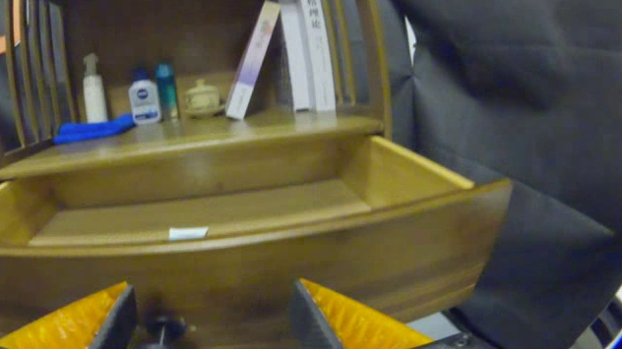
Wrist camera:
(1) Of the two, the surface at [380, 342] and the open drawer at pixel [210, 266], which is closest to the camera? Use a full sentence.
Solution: Looking at the surface at [380, 342] and the open drawer at pixel [210, 266], what sits nearer the lens is the surface at [380, 342].
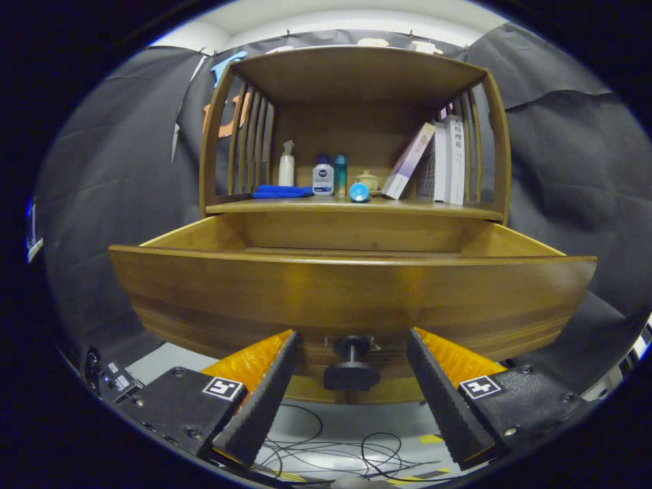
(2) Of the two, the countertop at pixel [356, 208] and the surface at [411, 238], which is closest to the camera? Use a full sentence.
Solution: Looking at the countertop at pixel [356, 208] and the surface at [411, 238], what sits nearer the lens is the countertop at pixel [356, 208].
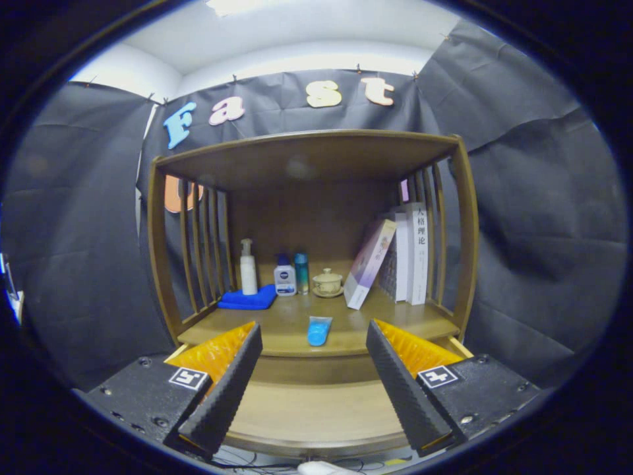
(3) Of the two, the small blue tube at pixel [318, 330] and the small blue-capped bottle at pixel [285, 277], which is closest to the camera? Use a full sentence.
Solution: Looking at the small blue tube at pixel [318, 330] and the small blue-capped bottle at pixel [285, 277], what sits nearer the lens is the small blue tube.
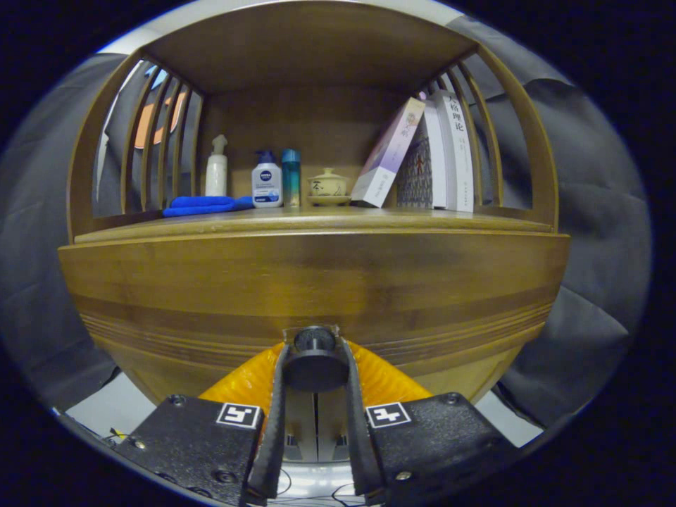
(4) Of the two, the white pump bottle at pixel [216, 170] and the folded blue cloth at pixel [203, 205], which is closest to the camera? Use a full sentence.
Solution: Looking at the white pump bottle at pixel [216, 170] and the folded blue cloth at pixel [203, 205], what sits nearer the lens is the folded blue cloth.
